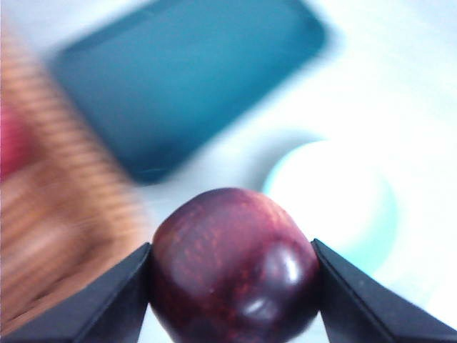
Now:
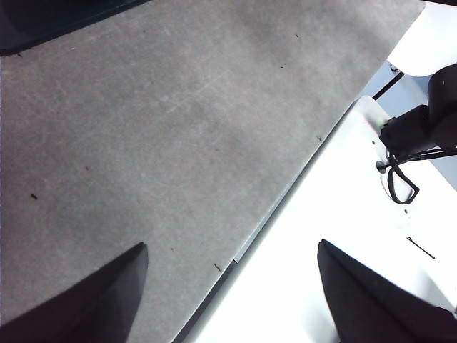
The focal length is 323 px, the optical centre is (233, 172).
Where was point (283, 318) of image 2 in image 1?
out of view
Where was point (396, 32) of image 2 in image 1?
out of view
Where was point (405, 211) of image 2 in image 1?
out of view
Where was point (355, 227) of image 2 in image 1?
out of view
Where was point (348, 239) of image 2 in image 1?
out of view
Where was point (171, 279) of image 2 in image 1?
out of view
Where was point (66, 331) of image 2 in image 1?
on the gripper
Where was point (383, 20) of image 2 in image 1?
out of view
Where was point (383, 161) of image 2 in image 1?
out of view
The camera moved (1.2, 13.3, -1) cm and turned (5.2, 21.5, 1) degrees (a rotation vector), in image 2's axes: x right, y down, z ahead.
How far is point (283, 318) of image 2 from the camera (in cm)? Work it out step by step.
Match in image 1: out of view, so can't triangulate
Estimated depth: about 30.9 cm
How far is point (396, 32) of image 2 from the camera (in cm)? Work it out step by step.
Match in image 1: out of view, so can't triangulate
Estimated depth: about 62.8 cm
